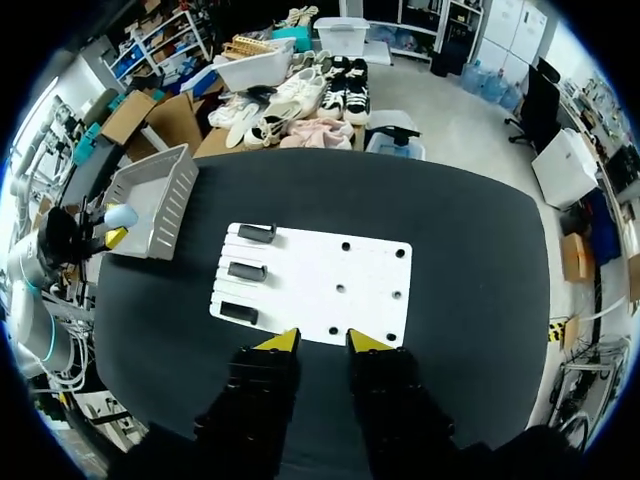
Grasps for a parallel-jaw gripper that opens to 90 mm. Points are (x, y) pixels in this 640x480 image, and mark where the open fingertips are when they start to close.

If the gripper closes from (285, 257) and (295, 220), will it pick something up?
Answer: No

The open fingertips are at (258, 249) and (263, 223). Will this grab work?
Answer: Yes

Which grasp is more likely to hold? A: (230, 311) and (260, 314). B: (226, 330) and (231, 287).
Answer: B

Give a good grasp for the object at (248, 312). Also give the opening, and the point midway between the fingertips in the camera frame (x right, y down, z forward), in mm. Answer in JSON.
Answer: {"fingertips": [[241, 326], [245, 298]], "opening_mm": 43, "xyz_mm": [-119, 90, 285]}

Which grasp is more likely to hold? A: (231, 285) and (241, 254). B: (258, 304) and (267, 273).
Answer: A

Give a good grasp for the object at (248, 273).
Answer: [[250, 288], [255, 260]]

